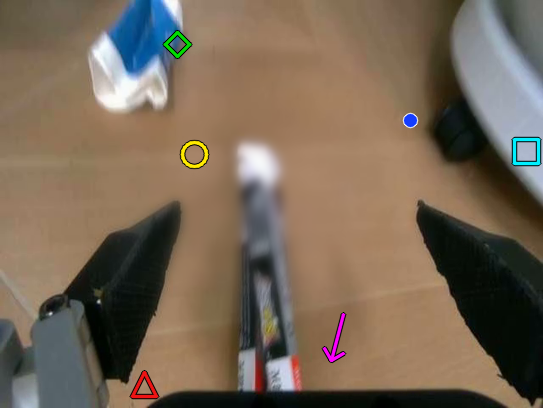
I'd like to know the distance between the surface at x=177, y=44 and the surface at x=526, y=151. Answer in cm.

39.8 cm

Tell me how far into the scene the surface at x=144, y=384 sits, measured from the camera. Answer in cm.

21.3 cm

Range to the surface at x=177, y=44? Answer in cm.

36.1 cm

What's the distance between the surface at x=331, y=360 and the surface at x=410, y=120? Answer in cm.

27.3 cm

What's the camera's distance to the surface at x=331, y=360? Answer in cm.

23.8 cm

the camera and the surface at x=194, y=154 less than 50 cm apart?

Yes

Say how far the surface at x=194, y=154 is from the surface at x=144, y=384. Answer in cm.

17.5 cm

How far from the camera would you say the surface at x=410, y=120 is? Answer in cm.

37.3 cm

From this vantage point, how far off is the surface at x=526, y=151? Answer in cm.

25.0 cm

